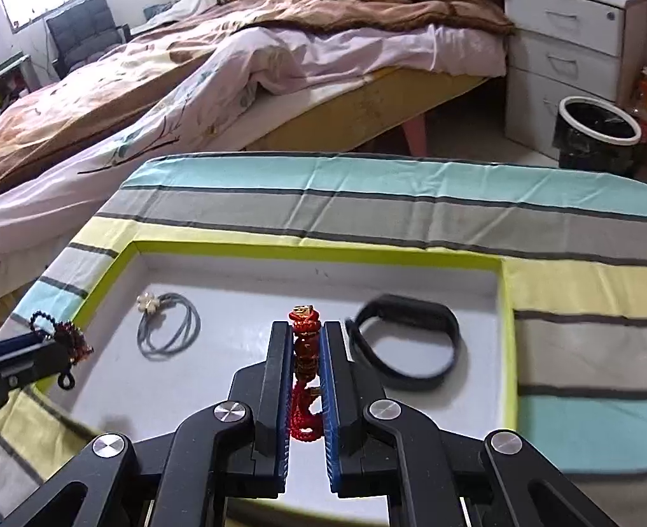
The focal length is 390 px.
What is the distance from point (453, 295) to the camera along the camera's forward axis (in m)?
0.238

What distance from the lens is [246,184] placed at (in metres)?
0.373

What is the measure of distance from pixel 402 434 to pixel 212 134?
749mm

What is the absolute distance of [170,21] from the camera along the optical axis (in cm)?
202.7

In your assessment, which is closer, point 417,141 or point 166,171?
point 166,171

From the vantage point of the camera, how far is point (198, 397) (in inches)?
8.70

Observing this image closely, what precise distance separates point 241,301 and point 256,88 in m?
0.657

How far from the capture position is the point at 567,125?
793mm

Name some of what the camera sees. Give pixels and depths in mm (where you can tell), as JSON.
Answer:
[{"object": "bin", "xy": [597, 130]}, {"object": "tray", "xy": [507, 311], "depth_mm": 191}, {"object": "red knotted bracelet", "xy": [305, 369]}, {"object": "black band", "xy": [403, 340]}]

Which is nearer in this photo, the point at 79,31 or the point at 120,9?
the point at 79,31

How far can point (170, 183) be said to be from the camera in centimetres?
40.7

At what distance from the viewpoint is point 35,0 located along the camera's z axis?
65.97 inches

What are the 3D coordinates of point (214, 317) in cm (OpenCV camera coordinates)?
(-7.6, 3.8, 26.4)

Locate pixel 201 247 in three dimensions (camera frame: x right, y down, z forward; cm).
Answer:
(-8.9, -1.1, 27.8)

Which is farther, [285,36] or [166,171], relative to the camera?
[285,36]

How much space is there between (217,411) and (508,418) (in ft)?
0.445

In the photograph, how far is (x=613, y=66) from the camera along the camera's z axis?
74.2cm

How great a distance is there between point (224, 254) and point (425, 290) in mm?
141
